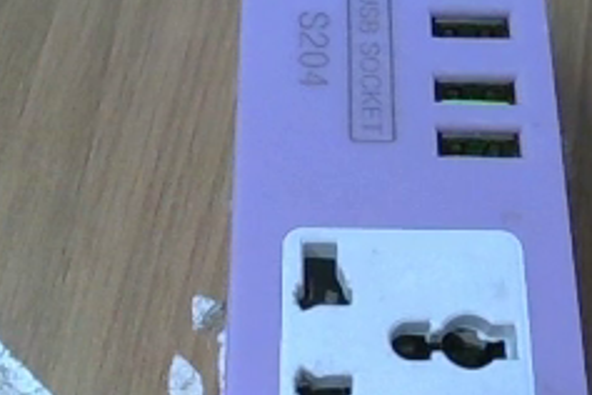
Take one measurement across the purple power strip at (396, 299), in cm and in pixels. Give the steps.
Real size ~ 4.9 cm
Endpoints: (228, 316), (576, 282)
Size in the image = sqrt((576 - 228)**2 + (316 - 282)**2) = 350 px
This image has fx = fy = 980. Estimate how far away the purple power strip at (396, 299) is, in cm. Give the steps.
Distance = focal length * real size / size in the image = 980 * 4.9 / 350 = 13.7 cm
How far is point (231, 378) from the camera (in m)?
0.129
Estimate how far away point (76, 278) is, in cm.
16.7
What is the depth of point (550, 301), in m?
0.135
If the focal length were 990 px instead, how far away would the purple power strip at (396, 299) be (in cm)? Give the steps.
Distance = focal length * real size / size in the image = 990 * 4.9 / 350 = 13.9 cm
